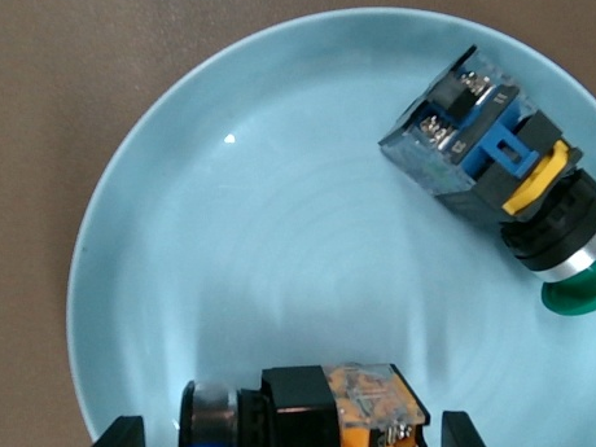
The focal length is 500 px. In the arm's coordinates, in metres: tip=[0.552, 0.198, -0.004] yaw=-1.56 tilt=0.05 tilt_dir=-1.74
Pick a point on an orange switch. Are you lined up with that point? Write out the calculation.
Orange switch: pixel (305, 438)
Going straight down, the gripper lands at: (296, 424)
Offset right in the picture ≈ 0.003 m
Offset up in the picture ≈ 0.012 m (measured parallel to the ground, though from here the point appears below the landing spot)
Picture right, in the arm's axes = (cos(yaw), sin(yaw)) = (cos(-1.56), sin(-1.56)) = (0.011, -1.000)
Picture up, in the arm's axes = (-sin(yaw), cos(yaw)) = (1.000, 0.011)
Move = offset right × picture right + offset up × picture up = 0.003 × (0.011, -1.000) + 0.012 × (1.000, 0.011) = (0.012, -0.003) m
New position = tip + move = (0.552, 0.198) + (0.012, -0.003) = (0.564, 0.195) m
Length of the move = √(0.012² + (-0.003)²) = 0.012 m
Lined up (within 0.02 m)? 0.012 < 0.02, so yes
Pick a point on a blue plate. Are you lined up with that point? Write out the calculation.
Blue plate: pixel (299, 255)
Going straight down, the gripper lands at: (296, 424)
Offset right in the picture ≈ 0.003 m
Offset up in the picture ≈ 0.055 m
Picture right, in the arm's axes = (cos(yaw), sin(yaw)) = (cos(-1.56), sin(-1.56)) = (0.011, -1.000)
Picture up, in the arm's axes = (-sin(yaw), cos(yaw)) = (1.000, 0.011)
Move = offset right × picture right + offset up × picture up = 0.003 × (0.011, -1.000) + 0.055 × (1.000, 0.011) = (0.055, -0.002) m
New position = tip + move = (0.552, 0.198) + (0.055, -0.002) = (0.607, 0.196) m
Length of the move = √(0.055² + (-0.002)²) = 0.055 m
Lined up (within 0.02 m)? 0.055 ≥ 0.02, so no
